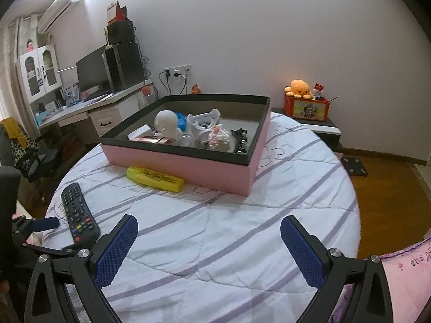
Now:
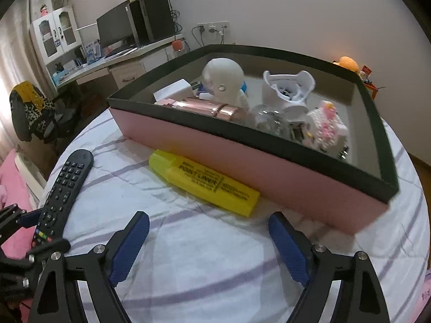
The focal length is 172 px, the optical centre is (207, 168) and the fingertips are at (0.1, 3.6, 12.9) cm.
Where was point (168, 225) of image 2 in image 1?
[136, 201]
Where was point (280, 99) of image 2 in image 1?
[197, 130]
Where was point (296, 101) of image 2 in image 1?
[208, 129]
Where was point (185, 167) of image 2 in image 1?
[145, 172]
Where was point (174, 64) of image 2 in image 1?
[139, 114]
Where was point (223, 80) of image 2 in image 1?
[164, 124]
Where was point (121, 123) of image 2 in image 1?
[108, 153]
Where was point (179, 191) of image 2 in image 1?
[143, 186]
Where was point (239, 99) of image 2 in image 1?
[177, 134]
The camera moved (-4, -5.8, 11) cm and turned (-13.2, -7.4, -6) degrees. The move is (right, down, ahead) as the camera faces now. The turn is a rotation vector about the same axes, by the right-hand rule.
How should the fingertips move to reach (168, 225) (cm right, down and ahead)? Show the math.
Match in image 1: (136, 201)
Lens distortion: small
Without the rotation = (136, 201) rotated by (13.2, 7.4, 6) degrees = (161, 154)
Parallax in y = 154 - 225 = -71 px
Pixels from centre = 154 - 168 = -14 px
Depth = (focal length · move down - pixels from centre · move ahead) / parallax = (172 · (-5.8) - (-14) · 11) / (-71) = (-997.6 - (-154)) / (-71) = -843.6 / (-71) = 11.9 cm
Right of the camera ≈ -2.9 cm
Down from the camera ≈ 4.2 cm
From the fingertips = (right, down, depth) - fingertips = (-2.9, 4.2, 11.9) - (0.1, 3.6, 12.9) = (-3.0, 0.6, -1.0) cm
Between the fingers? maybe
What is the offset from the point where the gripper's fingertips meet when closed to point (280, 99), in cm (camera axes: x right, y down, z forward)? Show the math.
Match in image 1: (197, 130)
Lens distortion: too large to triangulate
Depth ≈ 14.2 cm
Right of the camera ≈ 6.9 cm
Down from the camera ≈ -6.5 cm
From the fingertips = (right, down, depth) - fingertips = (6.9, -6.5, 14.2) - (0.1, 3.6, 12.9) = (6.8, -10.1, 1.3) cm
Between the fingers? no
